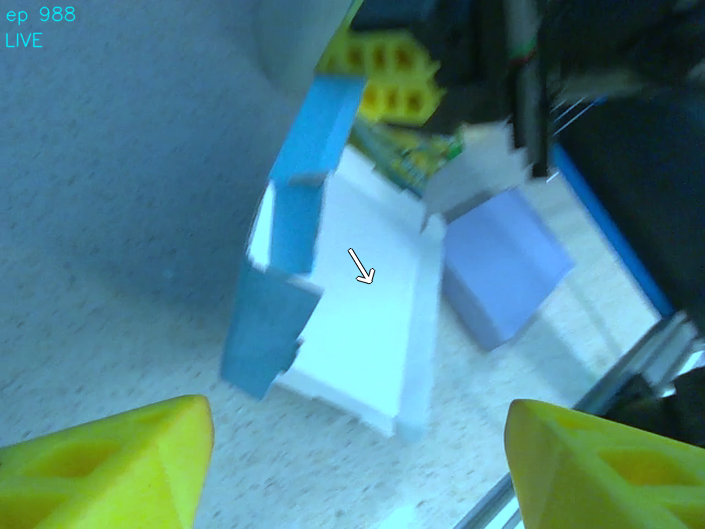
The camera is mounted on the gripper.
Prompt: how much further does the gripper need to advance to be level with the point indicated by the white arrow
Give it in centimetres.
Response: 26.8

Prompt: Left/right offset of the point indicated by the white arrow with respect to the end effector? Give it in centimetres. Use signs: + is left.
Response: -0.9

